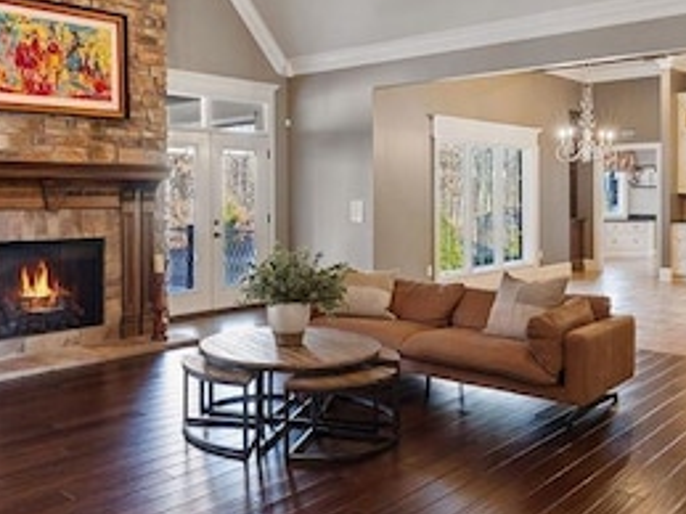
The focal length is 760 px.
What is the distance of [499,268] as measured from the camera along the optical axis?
11.5 meters

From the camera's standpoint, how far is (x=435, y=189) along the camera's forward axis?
388 inches

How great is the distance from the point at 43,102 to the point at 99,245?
1365 mm

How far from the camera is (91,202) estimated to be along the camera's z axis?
6576mm

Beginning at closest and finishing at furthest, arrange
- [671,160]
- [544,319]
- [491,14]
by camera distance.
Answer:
[544,319] < [491,14] < [671,160]

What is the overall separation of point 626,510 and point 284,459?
1.60 metres

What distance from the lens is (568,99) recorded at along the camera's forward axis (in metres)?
13.3

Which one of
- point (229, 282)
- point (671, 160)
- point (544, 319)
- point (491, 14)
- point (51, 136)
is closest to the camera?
point (544, 319)

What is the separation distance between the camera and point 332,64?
893cm

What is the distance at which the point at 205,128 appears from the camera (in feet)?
28.0

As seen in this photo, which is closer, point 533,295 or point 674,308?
point 533,295

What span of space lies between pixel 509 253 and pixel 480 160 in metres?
1.66

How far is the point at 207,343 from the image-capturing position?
4.37 meters

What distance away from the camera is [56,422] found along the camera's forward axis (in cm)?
456

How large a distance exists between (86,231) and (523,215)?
7.60m

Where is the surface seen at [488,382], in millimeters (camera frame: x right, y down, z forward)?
(862, 750, 4780)

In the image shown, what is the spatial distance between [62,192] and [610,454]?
4.64m

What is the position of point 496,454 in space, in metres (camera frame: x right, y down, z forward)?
(0.79, 1.02, 4.16)

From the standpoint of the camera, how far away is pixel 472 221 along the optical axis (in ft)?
35.8

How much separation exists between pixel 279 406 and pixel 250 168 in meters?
4.75

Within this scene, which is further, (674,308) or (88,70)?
(674,308)

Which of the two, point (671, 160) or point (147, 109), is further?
point (671, 160)

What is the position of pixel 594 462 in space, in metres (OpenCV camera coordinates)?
(1.26, 1.04, 4.10)
